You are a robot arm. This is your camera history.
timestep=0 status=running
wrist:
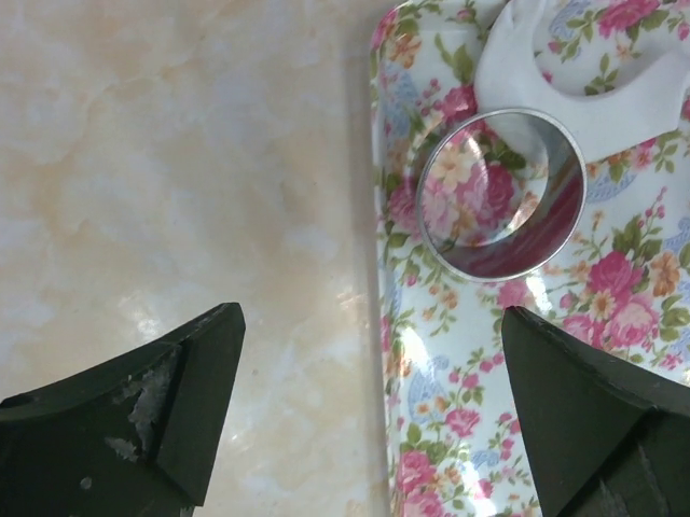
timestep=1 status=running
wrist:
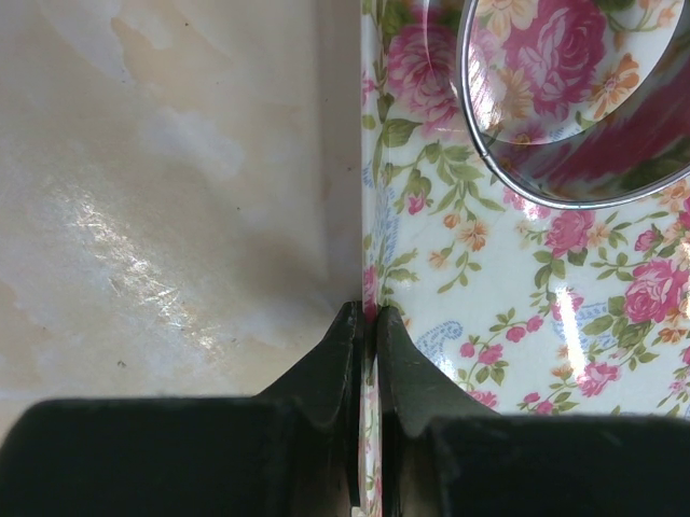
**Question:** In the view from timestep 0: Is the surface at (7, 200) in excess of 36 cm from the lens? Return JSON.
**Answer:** {"value": false}

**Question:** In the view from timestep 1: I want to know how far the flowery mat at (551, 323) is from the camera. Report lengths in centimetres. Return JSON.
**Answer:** {"value_cm": 16.5}

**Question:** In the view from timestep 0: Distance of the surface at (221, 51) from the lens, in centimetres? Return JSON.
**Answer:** {"value_cm": 19.6}

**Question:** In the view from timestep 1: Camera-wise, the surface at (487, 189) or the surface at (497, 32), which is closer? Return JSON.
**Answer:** {"value": "surface at (497, 32)"}

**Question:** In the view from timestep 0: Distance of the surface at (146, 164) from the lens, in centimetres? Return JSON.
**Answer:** {"value_cm": 20.4}

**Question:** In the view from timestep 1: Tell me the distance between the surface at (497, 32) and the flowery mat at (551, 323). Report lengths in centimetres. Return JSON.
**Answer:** {"value_cm": 10.2}

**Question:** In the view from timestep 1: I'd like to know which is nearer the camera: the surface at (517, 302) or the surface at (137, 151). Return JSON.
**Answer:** {"value": "surface at (137, 151)"}

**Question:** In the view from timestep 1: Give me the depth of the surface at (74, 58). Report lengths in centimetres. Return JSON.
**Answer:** {"value_cm": 10.5}

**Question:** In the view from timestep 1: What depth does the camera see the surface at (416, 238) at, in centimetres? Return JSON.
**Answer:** {"value_cm": 13.9}

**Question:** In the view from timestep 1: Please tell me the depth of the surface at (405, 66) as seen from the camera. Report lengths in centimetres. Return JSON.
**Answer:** {"value_cm": 11.5}

